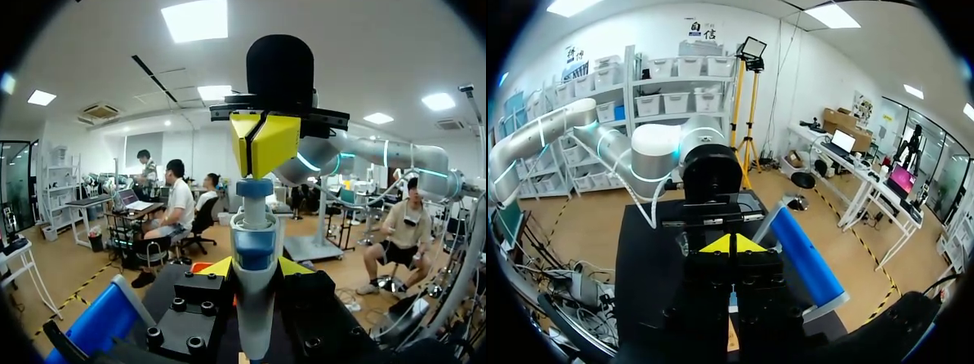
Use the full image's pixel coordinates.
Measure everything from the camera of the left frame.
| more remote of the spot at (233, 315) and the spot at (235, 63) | spot at (235, 63) |
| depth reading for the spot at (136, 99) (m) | 2.64 |
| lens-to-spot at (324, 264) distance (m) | 1.94 |
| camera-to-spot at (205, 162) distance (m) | 5.25 |
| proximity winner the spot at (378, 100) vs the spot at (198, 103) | spot at (378, 100) |
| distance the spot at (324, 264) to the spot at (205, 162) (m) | 4.33 |
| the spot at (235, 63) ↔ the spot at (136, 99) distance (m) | 2.09 |
